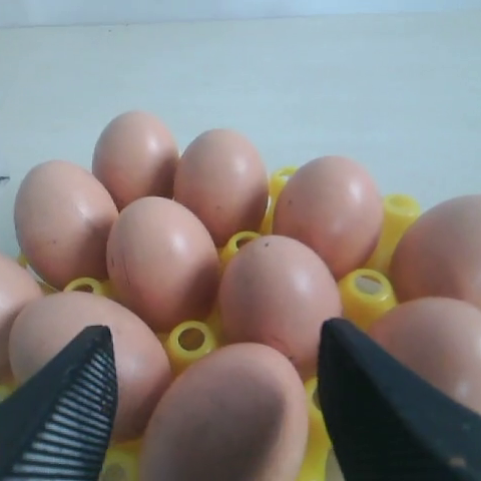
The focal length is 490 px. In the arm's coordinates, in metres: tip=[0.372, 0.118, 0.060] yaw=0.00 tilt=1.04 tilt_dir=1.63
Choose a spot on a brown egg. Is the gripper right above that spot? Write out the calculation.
Brown egg: pixel (227, 427)
Going straight down, the gripper lands at: (220, 385)
Error right in the picture ≈ 0.002 m
Error up in the picture ≈ -0.011 m
Picture right, in the arm's axes = (cos(yaw), sin(yaw)) = (cos(0.00), sin(0.00)) = (1.000, 0.000)
Picture up, in the arm's axes = (-sin(yaw), cos(yaw)) = (0.000, 1.000)
Move = error right · picture right + error up · picture up = 0.002 · (1.000, 0.000) + (-0.011) · (0.000, 1.000) = (0.002, -0.011) m
Goal = tip + move = (0.372, 0.118) + (0.002, -0.011) = (0.374, 0.107) m
Length of the move = √(0.002² + (-0.011)²) = 0.011 m
Lined up (within 0.02 m)? 0.011 < 0.02, so yes
